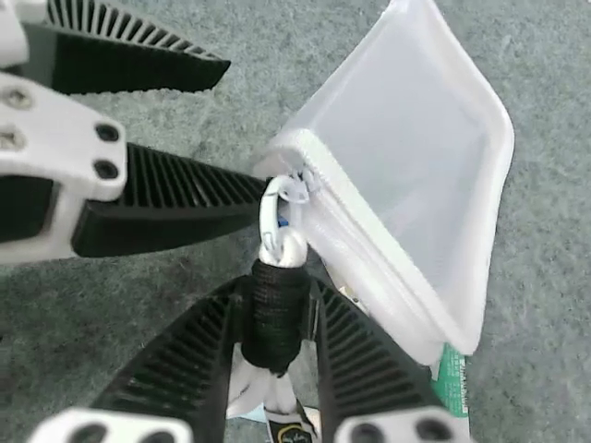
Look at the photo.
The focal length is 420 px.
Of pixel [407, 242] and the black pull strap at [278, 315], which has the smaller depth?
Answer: The black pull strap at [278, 315]
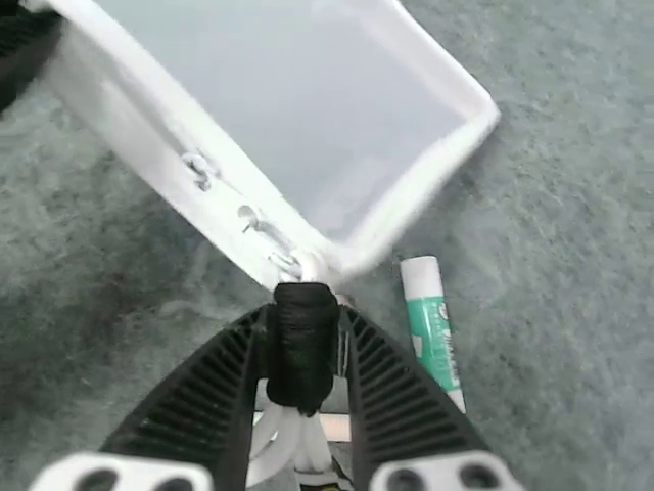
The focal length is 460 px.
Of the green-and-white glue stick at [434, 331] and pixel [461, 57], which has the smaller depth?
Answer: The green-and-white glue stick at [434, 331]
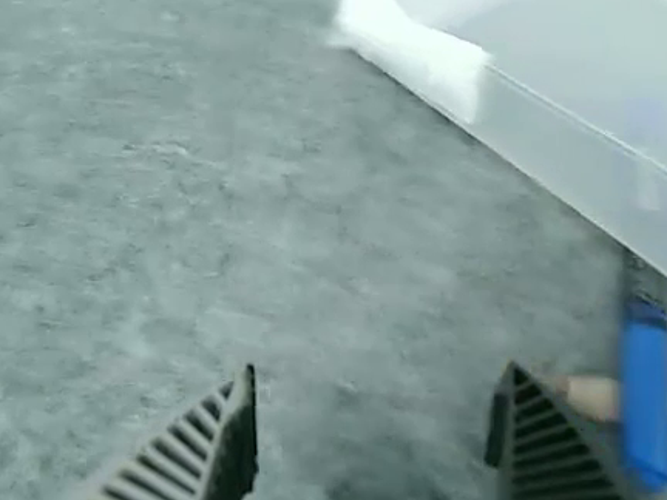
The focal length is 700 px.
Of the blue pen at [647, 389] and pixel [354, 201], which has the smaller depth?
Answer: The blue pen at [647, 389]
